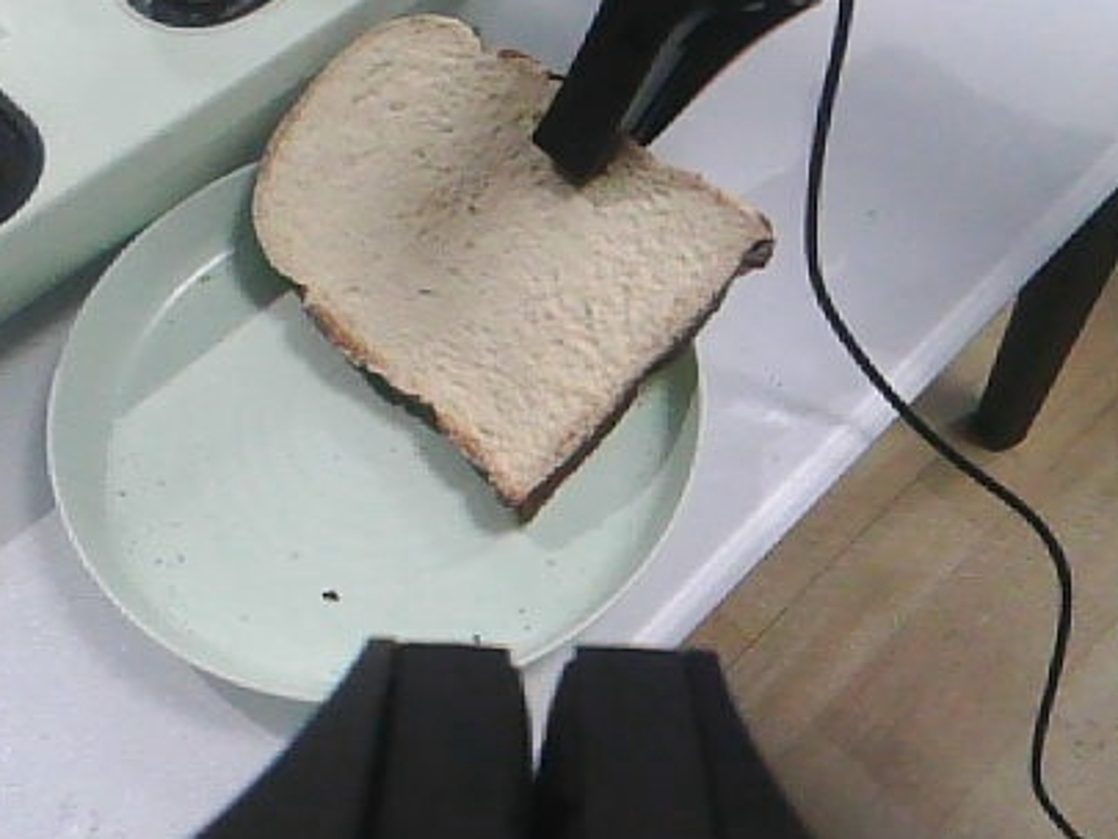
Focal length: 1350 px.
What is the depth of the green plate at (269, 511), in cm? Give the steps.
Actual size ≈ 17.4 cm
Opposite edges: (65, 353), (626, 584)
Size in the image = √((626 - 65)² + (584 - 353)²) = 607 px
Depth = focal length × actual size / size in the image = 1350 × 17.4 / 607 = 38.7 cm
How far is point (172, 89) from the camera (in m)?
0.388
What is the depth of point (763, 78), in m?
0.470
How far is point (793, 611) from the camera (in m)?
1.202
